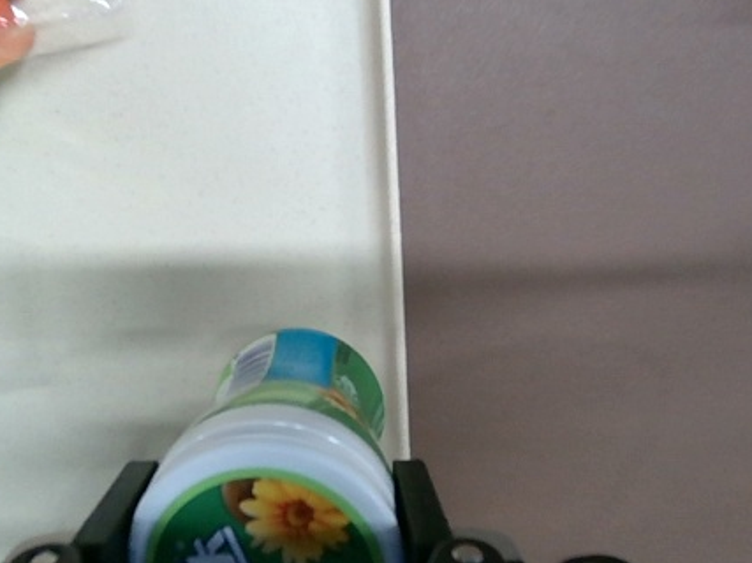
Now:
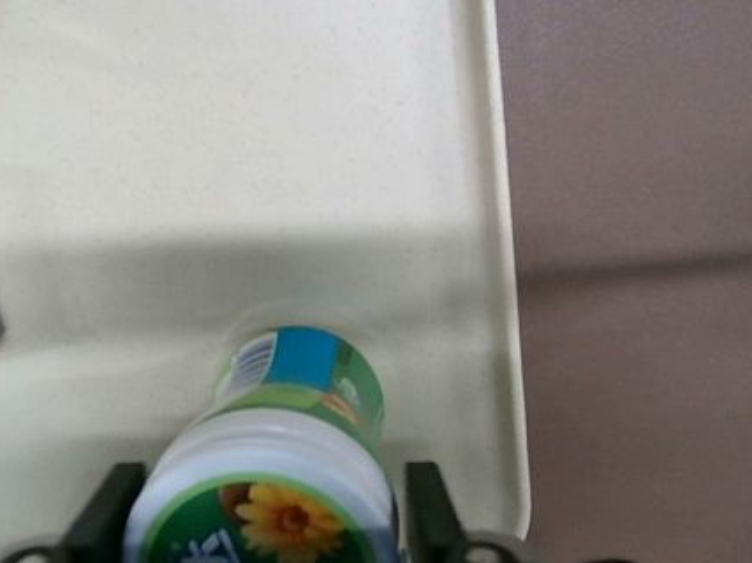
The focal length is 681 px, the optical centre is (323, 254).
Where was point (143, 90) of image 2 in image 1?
[119, 185]
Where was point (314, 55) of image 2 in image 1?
[257, 167]
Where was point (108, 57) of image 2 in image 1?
[92, 157]
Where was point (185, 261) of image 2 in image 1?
[145, 323]
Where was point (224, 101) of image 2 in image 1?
[184, 198]
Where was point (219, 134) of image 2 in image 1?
[178, 224]
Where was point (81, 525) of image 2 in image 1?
on the gripper
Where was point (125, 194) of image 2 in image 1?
[99, 266]
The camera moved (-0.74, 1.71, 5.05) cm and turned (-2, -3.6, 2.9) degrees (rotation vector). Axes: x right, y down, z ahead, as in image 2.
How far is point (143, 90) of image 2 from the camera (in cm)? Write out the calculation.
Match in image 1: (119, 185)
Lens distortion: small
Corrected for the turn = (119, 185) rotated by (2, 3.6, -2.9) degrees = (160, 171)
Disparity in y = 171 - 90 = 81 px
Pixels from centre = 171 - 254 = -83 px
Depth = (focal length * move down - pixels from centre * move ahead) / disparity = (681 * 1.71 - (-83) * 5.05) / 81 = (1164.51 - (-419.15)) / 81 = 1583.66 / 81 = 19.6 cm
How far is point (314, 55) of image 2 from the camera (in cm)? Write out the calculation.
Match in image 1: (257, 167)
Lens distortion: small
Corrected for the turn = (257, 167) rotated by (2, 3.6, -2.9) degrees = (295, 146)
Disparity in y = 146 - 55 = 91 px
Pixels from centre = 146 - 254 = -108 px
Depth = (focal length * move down - pixels from centre * move ahead) / disparity = (681 * 1.71 - (-108) * 5.05) / 91 = (1164.51 - (-545.4)) / 91 = 1709.91 / 91 = 18.8 cm
